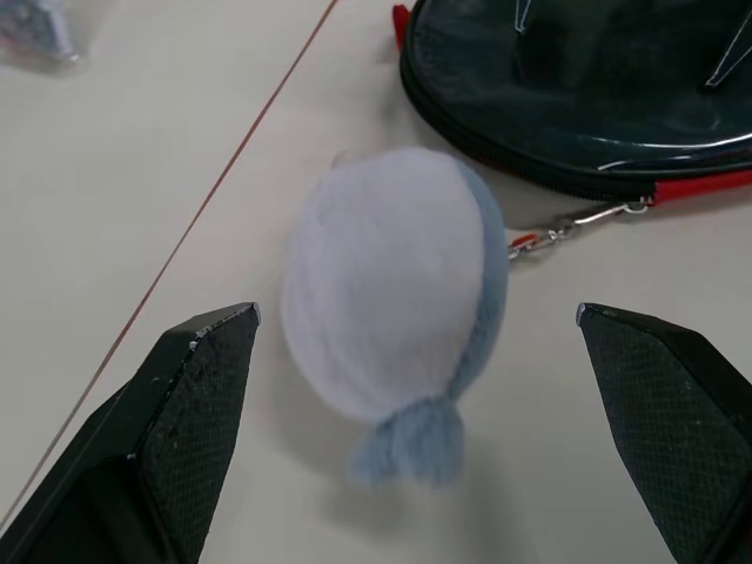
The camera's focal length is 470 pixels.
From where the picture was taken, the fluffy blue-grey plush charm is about 11.8 centimeters away.
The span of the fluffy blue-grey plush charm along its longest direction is 9.8 centimeters.
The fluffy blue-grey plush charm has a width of 6.2 centimeters.
